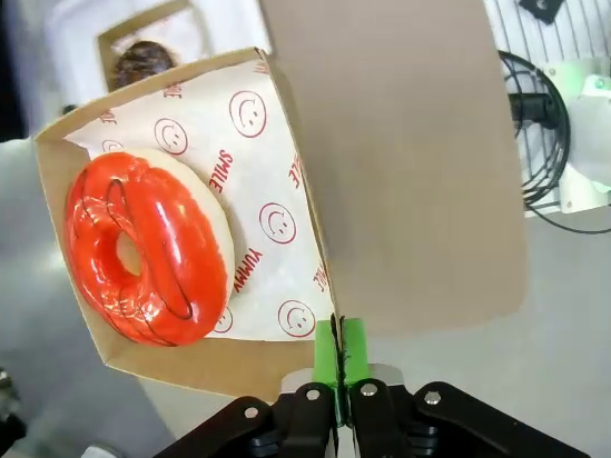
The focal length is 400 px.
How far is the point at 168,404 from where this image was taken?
203.1 centimetres

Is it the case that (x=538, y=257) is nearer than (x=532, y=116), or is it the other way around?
(x=532, y=116)

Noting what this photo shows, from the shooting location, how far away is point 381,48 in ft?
1.34

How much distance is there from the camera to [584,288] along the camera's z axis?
115.8 cm

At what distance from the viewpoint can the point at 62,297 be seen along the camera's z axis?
6.252ft

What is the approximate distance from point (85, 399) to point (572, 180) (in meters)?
2.79

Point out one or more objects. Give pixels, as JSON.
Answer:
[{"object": "glossy red-iced donut", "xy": [147, 248]}, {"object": "brown cardboard tray", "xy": [188, 368]}]

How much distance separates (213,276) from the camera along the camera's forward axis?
0.16 meters

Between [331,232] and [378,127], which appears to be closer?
[378,127]

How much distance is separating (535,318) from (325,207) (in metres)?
1.14

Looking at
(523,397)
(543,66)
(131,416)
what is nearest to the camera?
(543,66)

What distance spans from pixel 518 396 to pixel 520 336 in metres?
0.32

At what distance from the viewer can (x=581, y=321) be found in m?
1.21

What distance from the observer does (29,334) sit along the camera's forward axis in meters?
2.12

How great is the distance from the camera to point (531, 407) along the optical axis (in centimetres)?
138.4

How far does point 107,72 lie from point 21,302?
2277 millimetres

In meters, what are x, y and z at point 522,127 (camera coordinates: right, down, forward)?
(0.311, -0.146, 0.509)

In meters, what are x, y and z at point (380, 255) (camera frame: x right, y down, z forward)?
(0.094, 0.033, 0.500)
